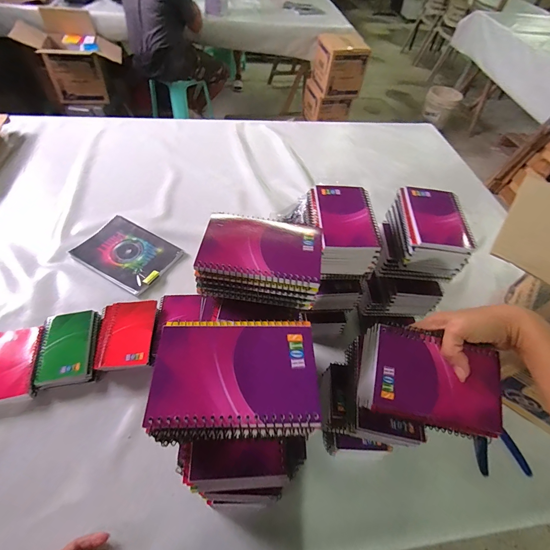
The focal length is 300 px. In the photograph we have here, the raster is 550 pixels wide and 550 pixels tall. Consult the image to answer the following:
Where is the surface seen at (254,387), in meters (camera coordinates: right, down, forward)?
(-0.016, 0.088, 0.241)

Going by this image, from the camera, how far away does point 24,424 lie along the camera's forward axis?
1.653ft

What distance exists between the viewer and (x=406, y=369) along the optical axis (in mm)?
317

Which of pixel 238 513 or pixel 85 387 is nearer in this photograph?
pixel 238 513

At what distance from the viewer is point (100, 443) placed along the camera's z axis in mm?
497

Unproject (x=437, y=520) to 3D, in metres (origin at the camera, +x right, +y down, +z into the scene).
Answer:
(0.260, 0.391, 0.493)

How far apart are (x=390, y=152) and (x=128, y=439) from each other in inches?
45.70

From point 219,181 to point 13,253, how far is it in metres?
0.54

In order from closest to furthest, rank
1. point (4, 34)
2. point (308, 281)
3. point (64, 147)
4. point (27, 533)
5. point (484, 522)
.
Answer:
1. point (308, 281)
2. point (27, 533)
3. point (484, 522)
4. point (64, 147)
5. point (4, 34)

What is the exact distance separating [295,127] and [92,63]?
1.33 m

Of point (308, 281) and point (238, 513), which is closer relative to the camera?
point (308, 281)

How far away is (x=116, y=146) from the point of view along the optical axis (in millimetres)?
944

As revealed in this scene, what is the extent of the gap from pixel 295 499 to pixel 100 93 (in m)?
2.21

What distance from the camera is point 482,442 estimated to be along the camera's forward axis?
1.738 ft

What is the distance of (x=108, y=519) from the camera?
44.3 centimetres

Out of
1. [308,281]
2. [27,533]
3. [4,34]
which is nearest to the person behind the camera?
[308,281]

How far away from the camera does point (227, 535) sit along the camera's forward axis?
457 millimetres

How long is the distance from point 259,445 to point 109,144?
1.02 m

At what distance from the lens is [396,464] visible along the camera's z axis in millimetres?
517

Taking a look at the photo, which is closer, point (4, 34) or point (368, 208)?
point (368, 208)

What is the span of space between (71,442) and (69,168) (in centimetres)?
73.1

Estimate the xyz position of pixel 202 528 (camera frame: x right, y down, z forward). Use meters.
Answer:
(-0.108, 0.377, 0.459)

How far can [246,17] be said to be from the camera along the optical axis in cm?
186.7
